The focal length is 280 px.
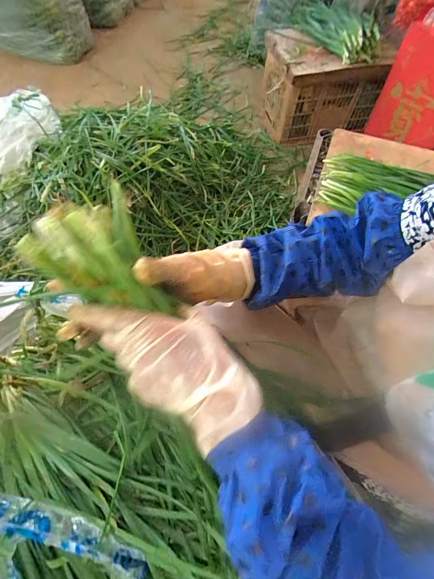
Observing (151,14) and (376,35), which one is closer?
(376,35)

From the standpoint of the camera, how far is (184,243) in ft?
2.88

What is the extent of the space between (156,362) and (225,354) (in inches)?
2.22

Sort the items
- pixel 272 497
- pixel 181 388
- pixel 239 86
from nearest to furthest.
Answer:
pixel 272 497
pixel 181 388
pixel 239 86

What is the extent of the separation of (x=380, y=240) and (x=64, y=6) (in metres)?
1.97

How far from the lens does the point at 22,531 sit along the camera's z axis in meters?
0.26

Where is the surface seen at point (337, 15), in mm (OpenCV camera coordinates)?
(480, -1085, 1117)

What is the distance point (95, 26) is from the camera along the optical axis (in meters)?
1.77

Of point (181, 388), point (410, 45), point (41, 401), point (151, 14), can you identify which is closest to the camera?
point (181, 388)

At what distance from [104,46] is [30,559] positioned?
2223mm

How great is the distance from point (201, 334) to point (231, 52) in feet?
6.51

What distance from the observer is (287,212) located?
100.2 cm

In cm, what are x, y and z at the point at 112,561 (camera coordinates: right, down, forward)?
(-9.9, 25.6, 26.5)

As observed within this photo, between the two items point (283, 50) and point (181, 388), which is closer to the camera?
point (181, 388)

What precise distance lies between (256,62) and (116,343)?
1846 millimetres

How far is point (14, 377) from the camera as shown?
16.05 inches

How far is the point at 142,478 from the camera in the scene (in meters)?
0.31

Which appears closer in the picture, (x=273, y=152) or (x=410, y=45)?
(x=410, y=45)

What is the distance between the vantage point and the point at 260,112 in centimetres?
132.8

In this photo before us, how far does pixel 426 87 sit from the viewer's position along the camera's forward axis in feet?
2.95

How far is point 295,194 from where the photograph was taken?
41.68 inches

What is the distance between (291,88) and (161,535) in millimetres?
1275

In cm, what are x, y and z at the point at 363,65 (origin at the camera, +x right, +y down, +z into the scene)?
(52.0, -79.5, 100.0)
